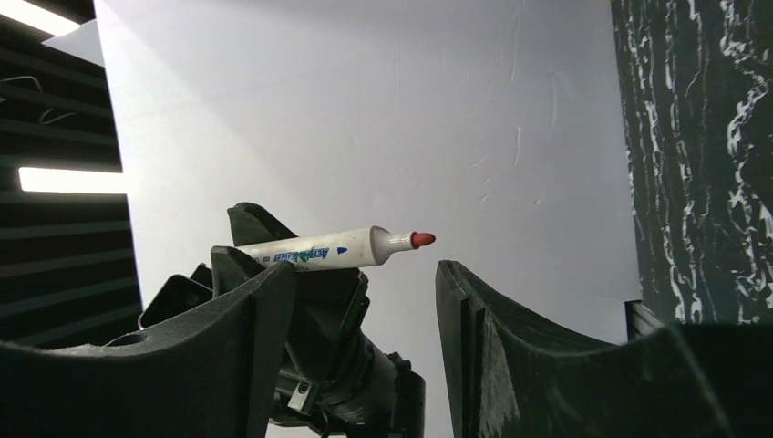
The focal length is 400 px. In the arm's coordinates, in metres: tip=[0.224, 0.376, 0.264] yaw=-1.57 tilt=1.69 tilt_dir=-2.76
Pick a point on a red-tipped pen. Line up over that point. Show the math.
Red-tipped pen: pixel (319, 252)
Spot straight below the gripper: (365, 268)
Error right in the picture ~ -0.019 m
Error up in the picture ~ -0.003 m
Picture right, in the arm's axes = (cos(yaw), sin(yaw)) = (cos(-1.57), sin(-1.57)) = (0.001, -1.000)
Picture up, in the arm's axes = (-sin(yaw), cos(yaw)) = (1.000, 0.001)
Move = error right * picture right + error up * picture up = -0.019 * (0.001, -1.000) + (-0.003) * (1.000, 0.001) = (-0.003, 0.019) m
New position = tip + move = (0.224, 0.376) + (-0.003, 0.019) = (0.221, 0.395) m
Distance to move = sqrt((-0.003)**2 + 0.019**2) = 0.019 m
Lined up before the move (within 0.02 m)? 0.019 < 0.02, so yes
